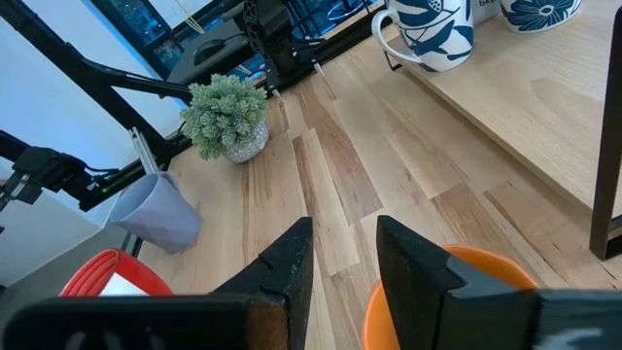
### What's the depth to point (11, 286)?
roughly 3.041 meters

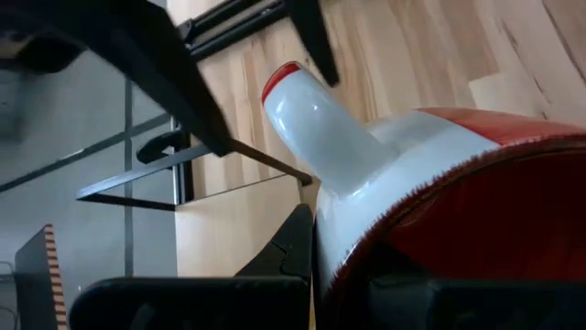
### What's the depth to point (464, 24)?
roughly 0.344 meters

